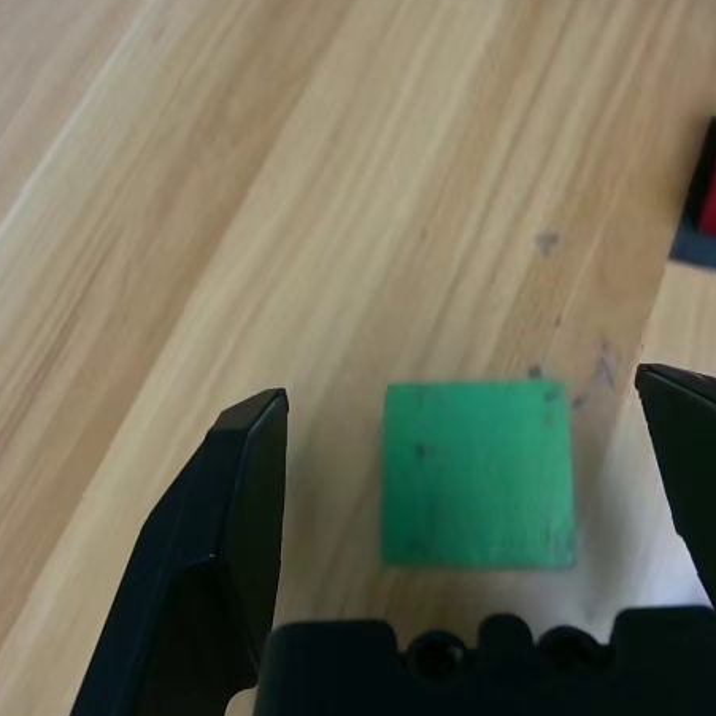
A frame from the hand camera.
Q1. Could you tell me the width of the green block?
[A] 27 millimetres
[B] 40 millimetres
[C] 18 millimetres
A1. B

